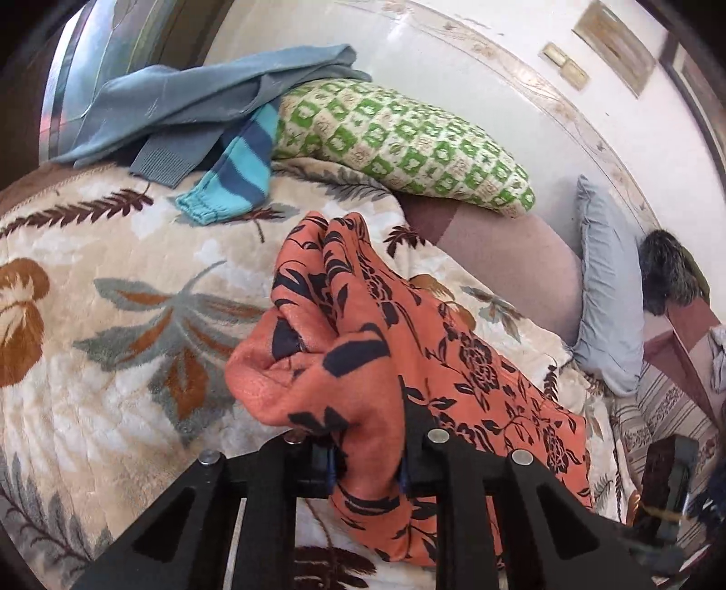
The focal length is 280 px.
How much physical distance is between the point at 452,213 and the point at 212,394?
52.1 centimetres

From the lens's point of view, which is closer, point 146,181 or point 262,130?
point 146,181

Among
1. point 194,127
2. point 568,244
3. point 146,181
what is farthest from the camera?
point 568,244

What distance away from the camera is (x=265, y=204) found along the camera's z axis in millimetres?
329

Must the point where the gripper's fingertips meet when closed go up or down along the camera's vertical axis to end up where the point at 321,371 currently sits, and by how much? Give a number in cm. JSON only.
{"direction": "up", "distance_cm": 1.9}

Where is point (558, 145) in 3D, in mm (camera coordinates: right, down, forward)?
(608, -517, 585)

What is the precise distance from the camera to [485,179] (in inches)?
16.81

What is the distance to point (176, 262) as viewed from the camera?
0.205 meters

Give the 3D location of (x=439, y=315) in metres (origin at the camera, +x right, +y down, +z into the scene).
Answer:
(0.085, 0.003, 0.297)

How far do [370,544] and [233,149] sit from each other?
17.30 inches

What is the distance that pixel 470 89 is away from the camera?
0.569 metres

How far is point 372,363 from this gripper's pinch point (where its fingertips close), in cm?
5.5

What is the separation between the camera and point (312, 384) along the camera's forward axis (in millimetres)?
73

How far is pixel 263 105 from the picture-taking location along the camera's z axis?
0.310 meters

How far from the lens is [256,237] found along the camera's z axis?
10.88 inches

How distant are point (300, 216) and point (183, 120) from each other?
22.4 centimetres

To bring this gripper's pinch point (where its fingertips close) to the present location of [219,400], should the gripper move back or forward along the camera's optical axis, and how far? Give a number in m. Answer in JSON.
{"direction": "forward", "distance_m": 0.024}

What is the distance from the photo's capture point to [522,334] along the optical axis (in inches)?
19.35

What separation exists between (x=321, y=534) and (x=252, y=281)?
8.26 inches

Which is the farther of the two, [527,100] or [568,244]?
[568,244]

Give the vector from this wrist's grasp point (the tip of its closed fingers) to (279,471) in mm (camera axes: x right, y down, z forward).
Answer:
(-22, 8, -66)

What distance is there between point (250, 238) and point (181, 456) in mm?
224

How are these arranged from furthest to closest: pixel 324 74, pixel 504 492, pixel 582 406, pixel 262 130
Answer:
pixel 582 406 > pixel 324 74 > pixel 262 130 > pixel 504 492

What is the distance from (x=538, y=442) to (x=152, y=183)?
572 millimetres

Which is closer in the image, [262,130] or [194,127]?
[194,127]

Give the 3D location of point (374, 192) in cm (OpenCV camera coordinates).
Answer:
(2.0, -19.5, 42.5)

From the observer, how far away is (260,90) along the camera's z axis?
276 millimetres
